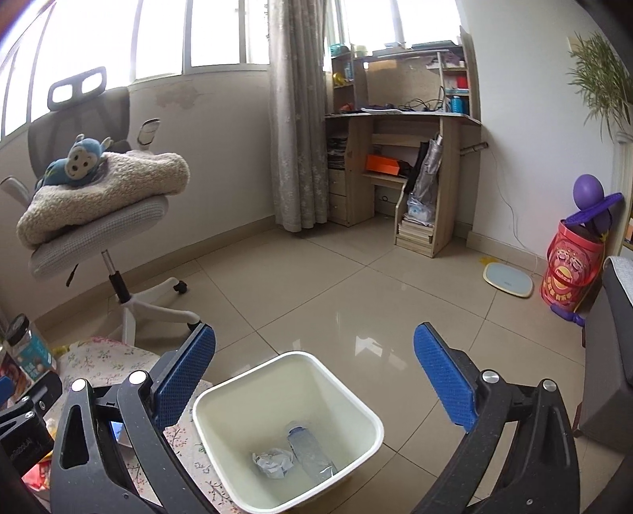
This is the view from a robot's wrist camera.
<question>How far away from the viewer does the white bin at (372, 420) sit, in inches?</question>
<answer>Close to 10.6 in.</answer>
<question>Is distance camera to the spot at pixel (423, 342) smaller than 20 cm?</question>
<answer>yes</answer>
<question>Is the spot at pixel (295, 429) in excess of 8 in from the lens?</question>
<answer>yes</answer>
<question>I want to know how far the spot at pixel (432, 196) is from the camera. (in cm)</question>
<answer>102.2 cm or so.</answer>
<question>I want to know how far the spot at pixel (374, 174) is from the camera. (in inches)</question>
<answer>The camera is 56.9 in from the spot at pixel (374, 174).</answer>
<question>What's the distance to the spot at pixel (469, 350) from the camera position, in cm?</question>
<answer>Roughly 62.7 cm from the viewpoint.</answer>
